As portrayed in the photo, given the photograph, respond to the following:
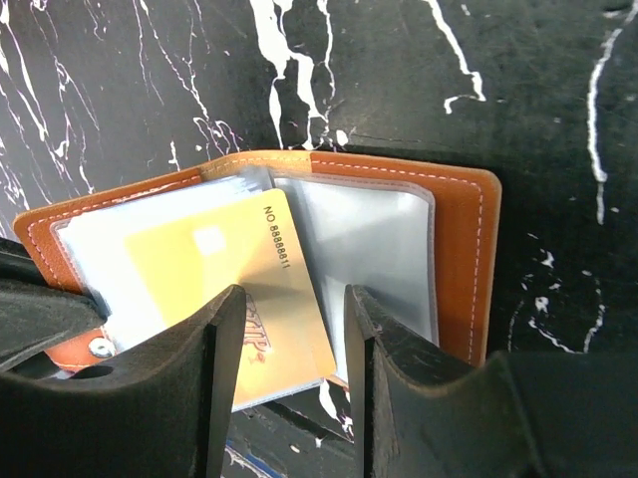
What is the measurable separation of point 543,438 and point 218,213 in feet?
0.393

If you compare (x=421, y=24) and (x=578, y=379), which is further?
(x=421, y=24)

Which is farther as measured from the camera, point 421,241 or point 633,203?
point 421,241

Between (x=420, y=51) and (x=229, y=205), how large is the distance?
0.234ft

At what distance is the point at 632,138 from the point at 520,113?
0.074 ft

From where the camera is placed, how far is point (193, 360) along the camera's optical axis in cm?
8.4

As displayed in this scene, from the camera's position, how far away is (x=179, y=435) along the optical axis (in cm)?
7.4

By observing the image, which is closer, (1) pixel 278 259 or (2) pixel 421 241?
(2) pixel 421 241

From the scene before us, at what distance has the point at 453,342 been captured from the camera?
0.135 meters

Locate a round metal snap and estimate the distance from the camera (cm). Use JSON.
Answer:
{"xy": [99, 346], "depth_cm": 15.5}

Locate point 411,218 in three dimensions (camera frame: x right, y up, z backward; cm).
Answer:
(2.6, 0.6, -12.3)

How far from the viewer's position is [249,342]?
0.157 metres

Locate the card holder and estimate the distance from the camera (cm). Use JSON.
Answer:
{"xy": [465, 229], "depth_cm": 11.7}

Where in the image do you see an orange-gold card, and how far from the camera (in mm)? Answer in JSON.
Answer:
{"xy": [210, 264], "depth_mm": 144}

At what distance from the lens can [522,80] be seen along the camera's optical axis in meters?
0.096

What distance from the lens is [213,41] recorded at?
146 millimetres

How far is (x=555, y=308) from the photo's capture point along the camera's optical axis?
0.373 ft

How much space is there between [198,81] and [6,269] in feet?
0.307

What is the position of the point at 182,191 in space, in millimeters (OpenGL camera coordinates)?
(-43, 15, -137)

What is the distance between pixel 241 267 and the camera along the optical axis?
0.480ft
